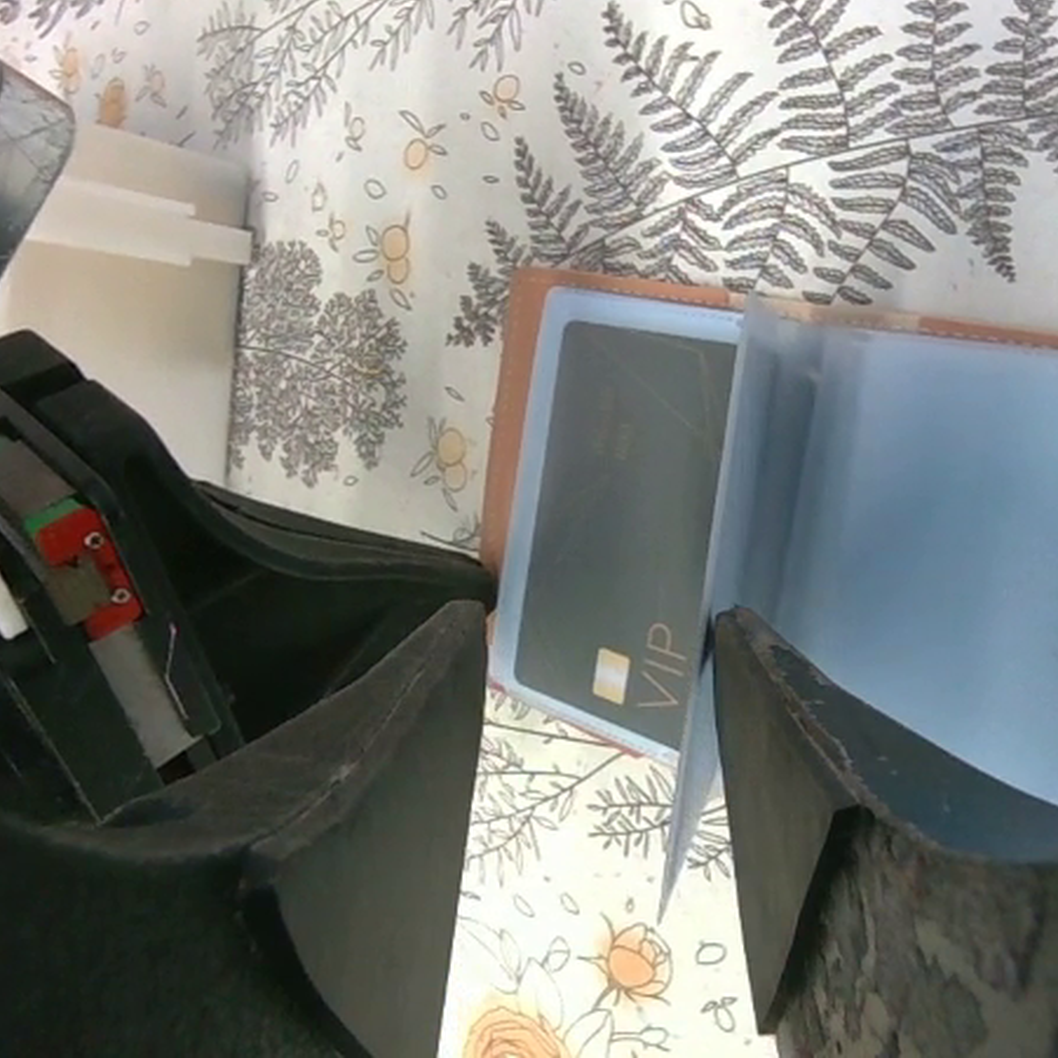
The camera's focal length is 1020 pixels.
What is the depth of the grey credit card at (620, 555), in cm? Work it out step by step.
True size: about 8.5 cm
Edge pixels: (599, 718), (650, 335)
Size in pixels = sqrt((650 - 599)^2 + (718 - 335)^2) = 386 px
Distance from the camera = focal length * true size / size in pixels = 1020 * 8.5 / 386 = 22.5 cm
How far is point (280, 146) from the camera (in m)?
0.305
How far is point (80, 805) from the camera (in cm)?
15.4
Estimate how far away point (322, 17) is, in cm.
29.3
